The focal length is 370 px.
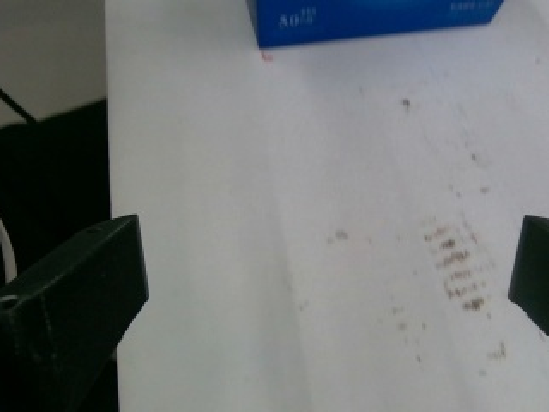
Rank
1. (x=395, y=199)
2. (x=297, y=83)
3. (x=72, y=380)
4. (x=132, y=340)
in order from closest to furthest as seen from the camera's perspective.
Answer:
(x=72, y=380) < (x=132, y=340) < (x=395, y=199) < (x=297, y=83)

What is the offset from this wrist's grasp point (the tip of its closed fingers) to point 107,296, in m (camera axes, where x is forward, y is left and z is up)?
(-0.035, 0.048, -0.012)

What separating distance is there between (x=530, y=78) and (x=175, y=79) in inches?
13.12

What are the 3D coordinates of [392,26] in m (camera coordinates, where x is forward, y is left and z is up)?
(0.356, -0.115, 0.174)

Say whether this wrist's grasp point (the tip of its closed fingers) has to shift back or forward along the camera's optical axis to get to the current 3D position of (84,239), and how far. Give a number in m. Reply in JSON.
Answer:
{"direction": "back", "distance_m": 0.033}

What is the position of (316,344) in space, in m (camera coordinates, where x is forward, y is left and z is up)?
(0.239, -0.027, -0.089)

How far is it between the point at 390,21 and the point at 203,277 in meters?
0.291

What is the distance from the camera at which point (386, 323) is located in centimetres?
24.5

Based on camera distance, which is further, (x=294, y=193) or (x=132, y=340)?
(x=294, y=193)

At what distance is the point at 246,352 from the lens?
0.237 metres

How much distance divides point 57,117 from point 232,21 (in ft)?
0.816

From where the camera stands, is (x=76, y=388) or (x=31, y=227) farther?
(x=31, y=227)

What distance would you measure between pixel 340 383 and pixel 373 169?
0.160 m

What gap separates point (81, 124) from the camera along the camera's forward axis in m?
0.448

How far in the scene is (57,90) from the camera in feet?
3.952

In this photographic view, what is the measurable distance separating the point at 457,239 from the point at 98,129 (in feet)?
1.312

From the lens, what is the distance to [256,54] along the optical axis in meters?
0.352

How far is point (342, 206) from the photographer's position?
0.926 ft

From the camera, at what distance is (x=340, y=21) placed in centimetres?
34.0

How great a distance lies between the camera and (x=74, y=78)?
4.019ft

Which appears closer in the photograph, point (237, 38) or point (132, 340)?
point (132, 340)

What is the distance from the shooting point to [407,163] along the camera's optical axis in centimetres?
29.9

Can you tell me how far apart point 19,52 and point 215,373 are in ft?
4.775

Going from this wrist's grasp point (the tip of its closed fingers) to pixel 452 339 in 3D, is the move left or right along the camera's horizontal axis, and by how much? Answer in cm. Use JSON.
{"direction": "right", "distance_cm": 10.3}

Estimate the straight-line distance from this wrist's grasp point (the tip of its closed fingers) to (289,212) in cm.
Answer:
16.9

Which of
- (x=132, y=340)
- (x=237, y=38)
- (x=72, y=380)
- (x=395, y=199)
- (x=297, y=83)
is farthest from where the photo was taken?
(x=237, y=38)

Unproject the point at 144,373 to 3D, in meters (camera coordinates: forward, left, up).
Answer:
(0.232, 0.079, -0.103)
